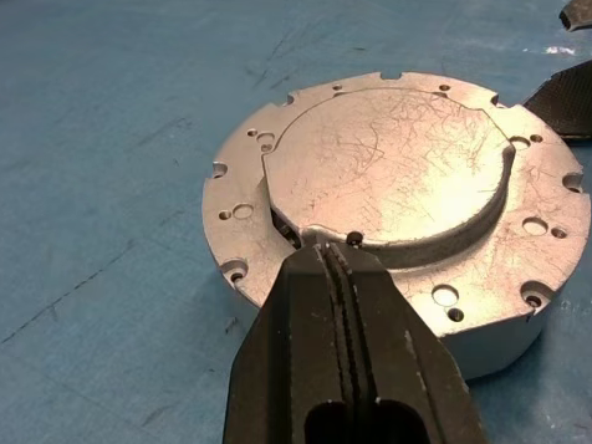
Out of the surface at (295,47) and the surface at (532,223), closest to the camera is the surface at (532,223).
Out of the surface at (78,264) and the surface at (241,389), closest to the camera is the surface at (241,389).
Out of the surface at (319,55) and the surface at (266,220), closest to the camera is the surface at (266,220).
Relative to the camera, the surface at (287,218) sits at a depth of 11.4 centimetres.
